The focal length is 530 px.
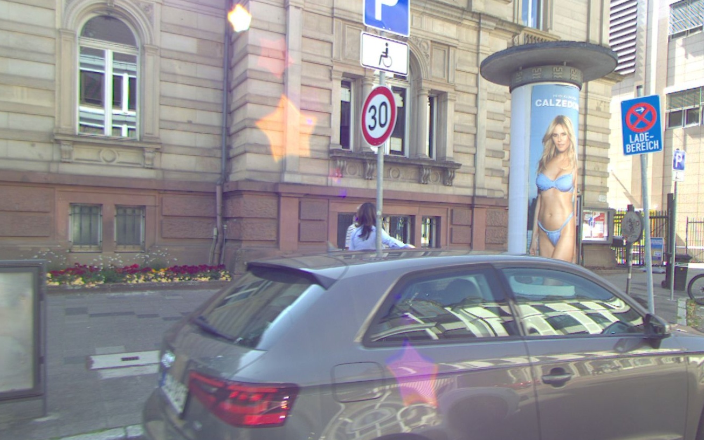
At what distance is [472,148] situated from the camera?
13947mm

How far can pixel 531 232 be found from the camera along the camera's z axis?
30.2 feet

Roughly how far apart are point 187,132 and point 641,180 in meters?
25.3

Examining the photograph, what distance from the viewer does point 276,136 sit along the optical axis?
11547 mm

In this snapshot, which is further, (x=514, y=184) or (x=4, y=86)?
(x=4, y=86)

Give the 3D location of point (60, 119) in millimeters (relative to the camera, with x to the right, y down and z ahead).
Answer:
(-5722, -1893, 10745)

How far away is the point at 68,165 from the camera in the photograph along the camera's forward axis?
35.3ft

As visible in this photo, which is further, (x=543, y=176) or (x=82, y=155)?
(x=82, y=155)

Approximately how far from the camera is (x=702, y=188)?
25.6 metres

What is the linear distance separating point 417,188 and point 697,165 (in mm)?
20156

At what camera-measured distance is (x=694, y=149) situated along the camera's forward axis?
2597cm

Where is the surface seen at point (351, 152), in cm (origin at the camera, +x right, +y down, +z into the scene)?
(0, -144, 1196)

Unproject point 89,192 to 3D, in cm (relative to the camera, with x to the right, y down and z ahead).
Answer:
(-531, -52, 1100)

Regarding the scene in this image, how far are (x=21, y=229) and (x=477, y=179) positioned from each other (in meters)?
10.4

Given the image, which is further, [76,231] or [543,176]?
[76,231]

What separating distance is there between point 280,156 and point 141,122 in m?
2.96

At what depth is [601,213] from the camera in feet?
59.5

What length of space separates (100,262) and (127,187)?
1573 millimetres

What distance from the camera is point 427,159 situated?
12980mm

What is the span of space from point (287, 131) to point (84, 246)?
4751 millimetres

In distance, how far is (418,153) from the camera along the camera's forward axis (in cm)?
1306
